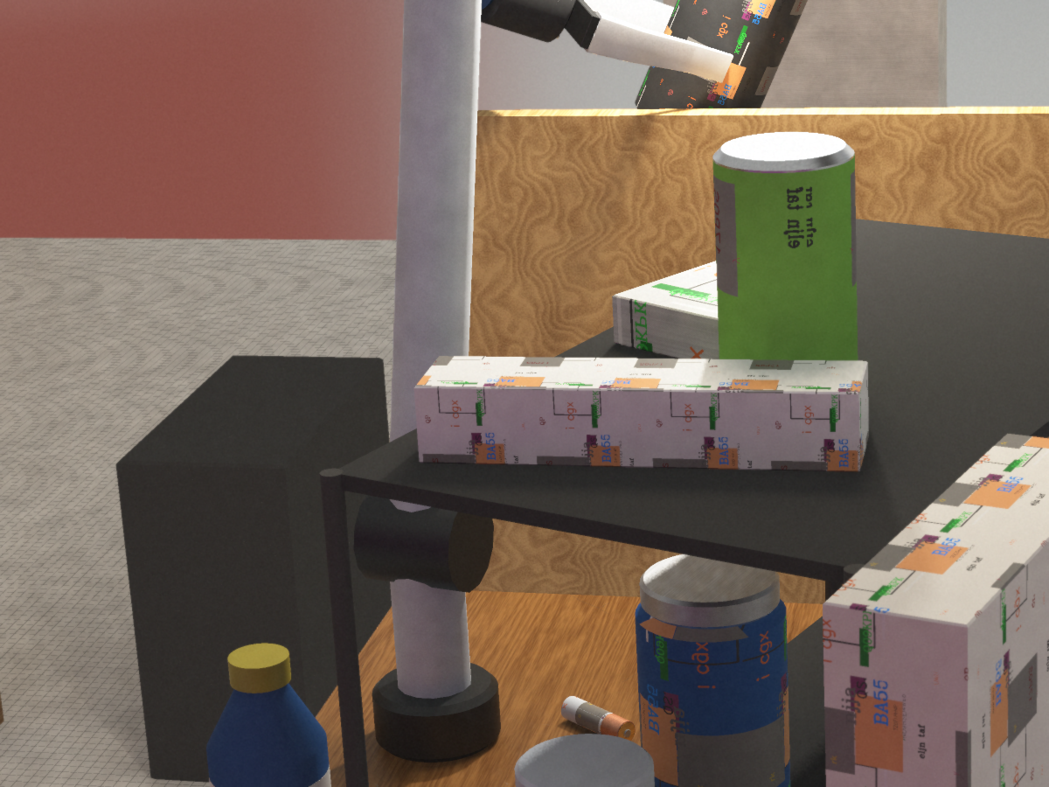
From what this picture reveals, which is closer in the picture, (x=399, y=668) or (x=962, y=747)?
(x=962, y=747)

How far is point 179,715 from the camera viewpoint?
133.82 inches

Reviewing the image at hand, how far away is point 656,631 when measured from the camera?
1.324 metres

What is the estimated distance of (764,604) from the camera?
131.9 cm

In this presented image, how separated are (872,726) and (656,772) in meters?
0.436

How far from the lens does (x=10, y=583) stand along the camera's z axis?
4143 millimetres

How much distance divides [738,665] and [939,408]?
0.196 metres

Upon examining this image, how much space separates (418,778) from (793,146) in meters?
0.460

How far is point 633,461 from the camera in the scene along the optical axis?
1.144m

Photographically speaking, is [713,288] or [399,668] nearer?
[713,288]

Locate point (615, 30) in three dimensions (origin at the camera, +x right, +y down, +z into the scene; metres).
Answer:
(0.060, -0.238, 1.674)

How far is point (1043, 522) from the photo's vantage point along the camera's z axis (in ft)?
3.228

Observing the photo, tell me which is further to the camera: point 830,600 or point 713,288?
point 713,288

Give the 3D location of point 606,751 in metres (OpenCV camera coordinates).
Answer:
(0.040, 0.174, 1.241)

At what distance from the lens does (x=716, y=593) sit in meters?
1.319

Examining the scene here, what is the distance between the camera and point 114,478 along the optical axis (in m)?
4.595

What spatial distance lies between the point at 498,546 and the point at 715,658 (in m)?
0.555
